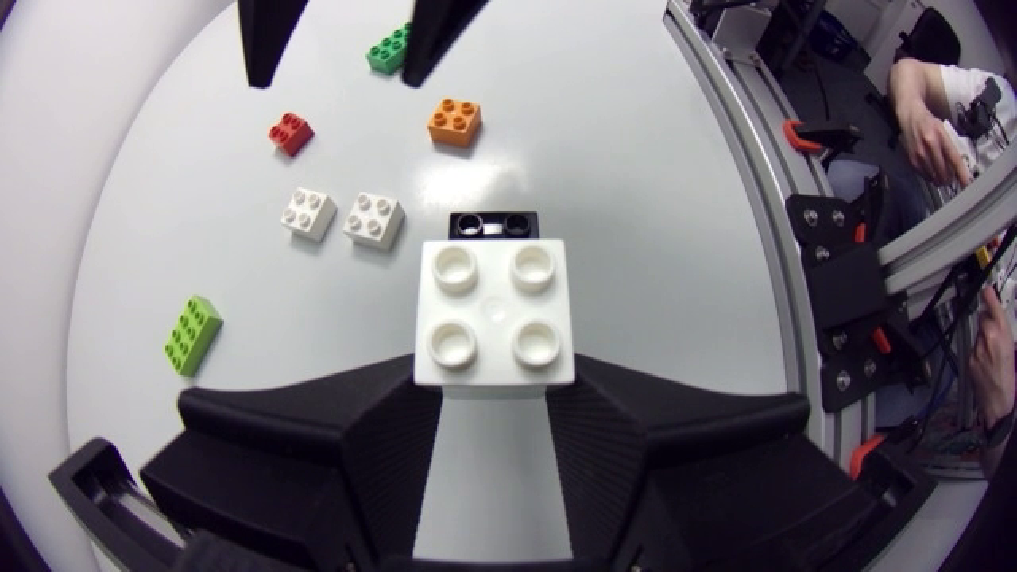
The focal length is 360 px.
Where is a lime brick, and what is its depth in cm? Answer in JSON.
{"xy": [199, 323], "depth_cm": 21.1}
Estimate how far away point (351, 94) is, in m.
0.304
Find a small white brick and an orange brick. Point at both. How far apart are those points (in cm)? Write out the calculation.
Small white brick: pixel (309, 213), depth: about 23.7 cm
Orange brick: pixel (453, 124), depth: about 25.3 cm
Gap across the image: about 12.3 cm
Depth gap = 25.3 - 23.7 = 1.6 cm
Straight-line distance = sqrt(gap across the image^2 + depth gap^2) = sqrt(12.3^2 + 1.6^2) = 12.4 cm
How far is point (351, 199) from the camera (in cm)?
26.0
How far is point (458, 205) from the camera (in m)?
0.252
